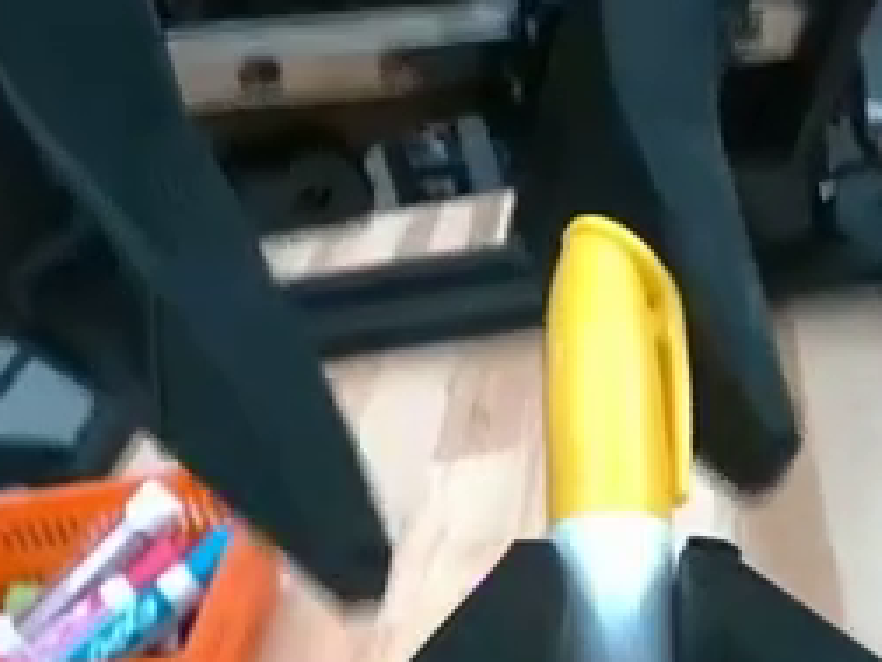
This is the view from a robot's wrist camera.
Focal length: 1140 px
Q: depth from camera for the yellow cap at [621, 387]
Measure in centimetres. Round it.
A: about 11 cm
